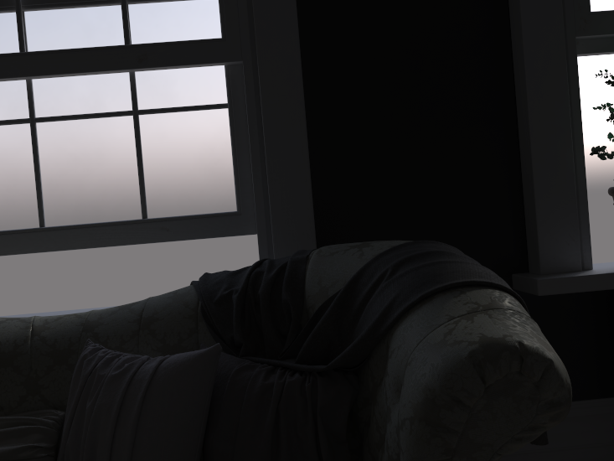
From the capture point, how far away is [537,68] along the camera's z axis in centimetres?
312

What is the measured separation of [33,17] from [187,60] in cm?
66

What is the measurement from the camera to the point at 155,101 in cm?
313

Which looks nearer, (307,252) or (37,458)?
(37,458)

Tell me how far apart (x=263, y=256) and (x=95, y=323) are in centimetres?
78

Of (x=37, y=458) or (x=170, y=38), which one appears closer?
(x=37, y=458)

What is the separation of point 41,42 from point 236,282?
4.47 feet

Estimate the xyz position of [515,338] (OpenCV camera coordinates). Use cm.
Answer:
(44, 23, 157)

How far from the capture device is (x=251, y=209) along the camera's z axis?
10.3ft

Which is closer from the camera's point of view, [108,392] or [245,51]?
[108,392]

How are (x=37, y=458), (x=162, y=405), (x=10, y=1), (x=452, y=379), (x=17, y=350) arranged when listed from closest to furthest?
(x=452, y=379) → (x=162, y=405) → (x=37, y=458) → (x=17, y=350) → (x=10, y=1)

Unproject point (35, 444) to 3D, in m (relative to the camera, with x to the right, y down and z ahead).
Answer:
(-0.84, 0.66, 2.27)

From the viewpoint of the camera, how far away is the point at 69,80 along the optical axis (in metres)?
3.11

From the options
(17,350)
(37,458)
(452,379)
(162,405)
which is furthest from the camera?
(17,350)

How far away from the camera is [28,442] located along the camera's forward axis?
2283 mm

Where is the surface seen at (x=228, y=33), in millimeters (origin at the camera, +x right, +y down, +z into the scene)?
(-325, -810, 3069)

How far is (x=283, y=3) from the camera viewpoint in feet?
10.0

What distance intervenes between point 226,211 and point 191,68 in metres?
0.62

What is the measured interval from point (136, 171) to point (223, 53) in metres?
0.61

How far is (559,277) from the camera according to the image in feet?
9.77

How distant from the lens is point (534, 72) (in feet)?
10.2

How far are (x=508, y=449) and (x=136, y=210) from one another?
79.4 inches

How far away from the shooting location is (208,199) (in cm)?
315
